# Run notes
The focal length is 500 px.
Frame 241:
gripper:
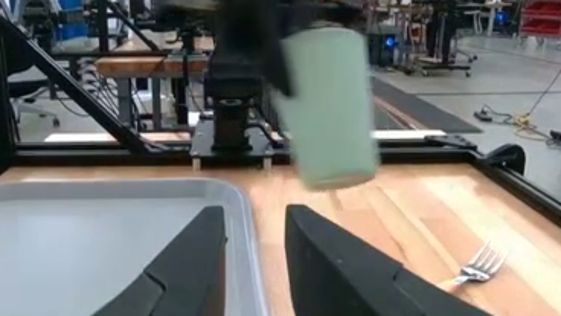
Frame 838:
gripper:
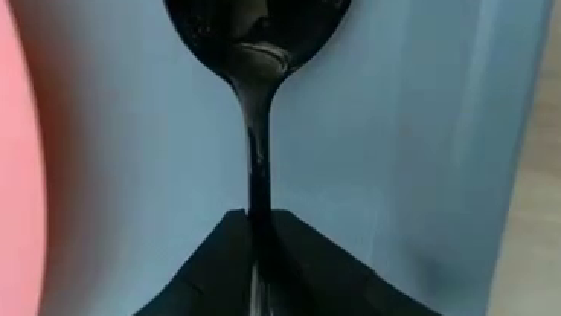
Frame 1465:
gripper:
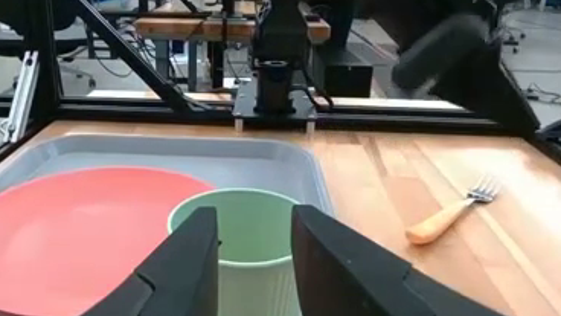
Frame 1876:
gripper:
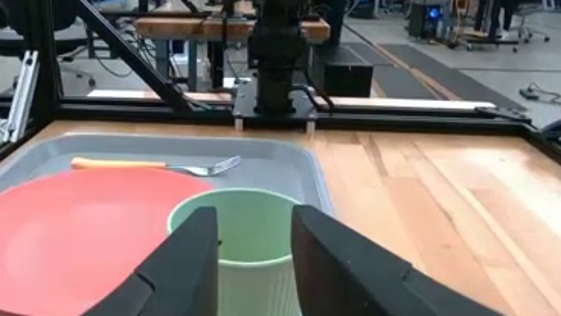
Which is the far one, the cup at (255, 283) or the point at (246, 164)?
point at (246, 164)
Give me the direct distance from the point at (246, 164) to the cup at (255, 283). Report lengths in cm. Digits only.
37.8
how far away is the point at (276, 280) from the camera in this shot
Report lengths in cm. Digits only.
25.4
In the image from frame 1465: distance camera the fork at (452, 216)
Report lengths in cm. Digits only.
51.9
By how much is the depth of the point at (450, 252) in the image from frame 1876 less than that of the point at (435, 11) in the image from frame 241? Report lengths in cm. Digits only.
486.1
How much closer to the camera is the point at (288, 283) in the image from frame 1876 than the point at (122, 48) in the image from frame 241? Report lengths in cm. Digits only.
187.7
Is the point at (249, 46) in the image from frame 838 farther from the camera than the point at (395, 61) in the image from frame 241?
nope
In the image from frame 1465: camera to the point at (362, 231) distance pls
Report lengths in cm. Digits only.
48.3
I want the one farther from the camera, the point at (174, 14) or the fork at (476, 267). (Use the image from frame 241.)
fork at (476, 267)
